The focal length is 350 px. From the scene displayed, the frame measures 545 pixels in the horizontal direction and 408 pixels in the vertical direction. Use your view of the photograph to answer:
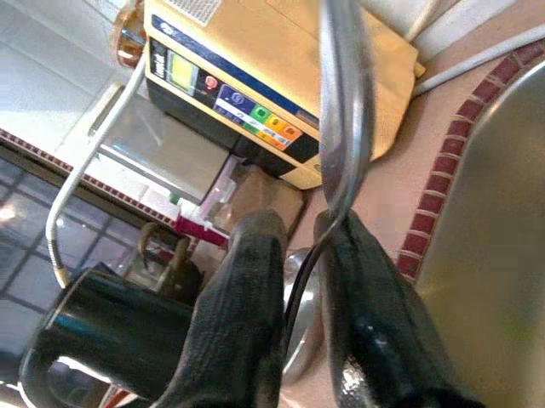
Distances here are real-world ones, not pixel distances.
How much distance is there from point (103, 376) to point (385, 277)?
0.57 meters

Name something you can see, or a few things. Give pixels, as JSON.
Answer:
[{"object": "spoon handle", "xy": [341, 111]}]

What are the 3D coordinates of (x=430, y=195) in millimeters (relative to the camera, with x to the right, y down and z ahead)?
(136, -4, 289)

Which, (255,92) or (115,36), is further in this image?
(115,36)

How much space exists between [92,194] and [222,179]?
1.806 feet

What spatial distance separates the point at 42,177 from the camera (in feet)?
2.82

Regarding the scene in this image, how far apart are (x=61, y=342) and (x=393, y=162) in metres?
0.50

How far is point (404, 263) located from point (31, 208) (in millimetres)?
959

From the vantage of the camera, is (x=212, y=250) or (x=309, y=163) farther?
(x=212, y=250)

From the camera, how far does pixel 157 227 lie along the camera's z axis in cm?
71.7

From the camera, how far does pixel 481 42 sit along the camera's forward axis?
32.7 cm

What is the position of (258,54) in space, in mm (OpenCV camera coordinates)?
(-11, -133, 312)

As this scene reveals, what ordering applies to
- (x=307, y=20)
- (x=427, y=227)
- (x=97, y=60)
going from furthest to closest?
(x=97, y=60) > (x=307, y=20) > (x=427, y=227)

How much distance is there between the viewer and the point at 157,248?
2.450 feet

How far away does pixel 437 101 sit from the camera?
0.35 metres

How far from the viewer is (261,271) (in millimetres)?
67

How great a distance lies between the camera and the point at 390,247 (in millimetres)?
295

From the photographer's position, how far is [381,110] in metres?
0.34
